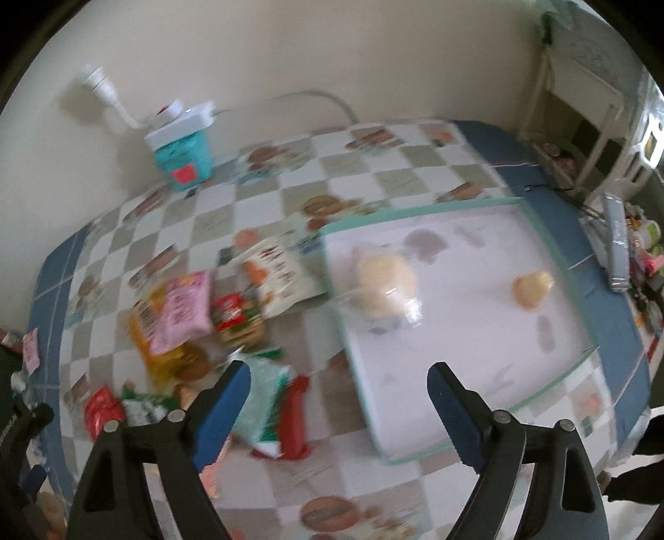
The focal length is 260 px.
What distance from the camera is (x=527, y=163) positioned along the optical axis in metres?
0.364

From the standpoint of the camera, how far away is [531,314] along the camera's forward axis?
0.230 metres

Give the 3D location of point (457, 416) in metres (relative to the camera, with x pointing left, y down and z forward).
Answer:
(-0.043, 0.044, 0.075)

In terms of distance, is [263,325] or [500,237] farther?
[500,237]

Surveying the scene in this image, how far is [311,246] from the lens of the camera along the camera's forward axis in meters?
0.283

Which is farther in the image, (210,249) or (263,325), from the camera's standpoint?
(210,249)

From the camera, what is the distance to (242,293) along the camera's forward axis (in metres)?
0.254

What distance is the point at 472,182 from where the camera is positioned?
32.6 centimetres

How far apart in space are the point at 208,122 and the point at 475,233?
400mm

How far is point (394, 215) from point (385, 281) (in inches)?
3.97

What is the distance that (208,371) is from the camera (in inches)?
8.88

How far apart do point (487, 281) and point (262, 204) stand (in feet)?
0.979

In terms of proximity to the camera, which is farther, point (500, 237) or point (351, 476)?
point (500, 237)

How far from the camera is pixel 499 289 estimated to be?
24.6 centimetres

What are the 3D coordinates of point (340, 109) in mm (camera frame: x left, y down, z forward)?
(-7, -334, 378)

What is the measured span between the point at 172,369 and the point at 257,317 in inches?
4.11

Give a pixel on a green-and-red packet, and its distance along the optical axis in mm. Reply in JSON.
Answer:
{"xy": [265, 398], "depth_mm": 165}

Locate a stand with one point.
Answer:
[616,245]

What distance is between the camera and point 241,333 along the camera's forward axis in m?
0.222

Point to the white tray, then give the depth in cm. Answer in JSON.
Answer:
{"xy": [477, 374], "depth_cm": 20.9}
